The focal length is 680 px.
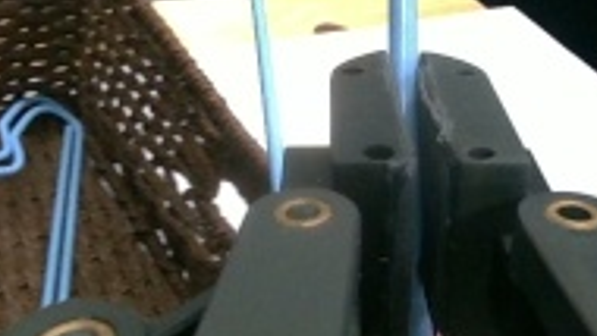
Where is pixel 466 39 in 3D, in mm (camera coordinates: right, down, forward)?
(170, -130, 674)

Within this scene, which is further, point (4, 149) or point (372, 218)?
point (4, 149)

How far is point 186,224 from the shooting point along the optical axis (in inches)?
12.83

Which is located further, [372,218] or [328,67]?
[328,67]

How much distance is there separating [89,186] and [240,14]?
280 millimetres

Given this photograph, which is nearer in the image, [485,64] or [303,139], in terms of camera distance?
[303,139]

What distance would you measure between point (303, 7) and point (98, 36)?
1.065 ft

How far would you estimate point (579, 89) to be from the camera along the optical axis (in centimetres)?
66.6

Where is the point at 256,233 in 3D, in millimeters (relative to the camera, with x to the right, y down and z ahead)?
(-4, 7, 76)

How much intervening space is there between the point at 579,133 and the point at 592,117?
1.68 inches

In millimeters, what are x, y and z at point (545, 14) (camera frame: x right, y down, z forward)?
(538, -335, 1442)

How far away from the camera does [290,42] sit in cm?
56.8

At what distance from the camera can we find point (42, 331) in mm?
66

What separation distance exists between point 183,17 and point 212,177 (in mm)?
308

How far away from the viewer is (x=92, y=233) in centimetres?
36.2

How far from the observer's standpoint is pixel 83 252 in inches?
13.85

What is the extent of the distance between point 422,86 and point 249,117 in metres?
0.376

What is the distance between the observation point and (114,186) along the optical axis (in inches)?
15.36

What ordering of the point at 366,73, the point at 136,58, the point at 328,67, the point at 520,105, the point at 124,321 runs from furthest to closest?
the point at 520,105 > the point at 328,67 > the point at 136,58 > the point at 366,73 > the point at 124,321

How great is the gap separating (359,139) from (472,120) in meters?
0.016

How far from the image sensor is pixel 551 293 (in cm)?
6.8

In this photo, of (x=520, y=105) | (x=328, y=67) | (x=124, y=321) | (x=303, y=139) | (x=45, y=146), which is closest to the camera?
(x=124, y=321)

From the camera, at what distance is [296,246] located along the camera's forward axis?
0.241 ft
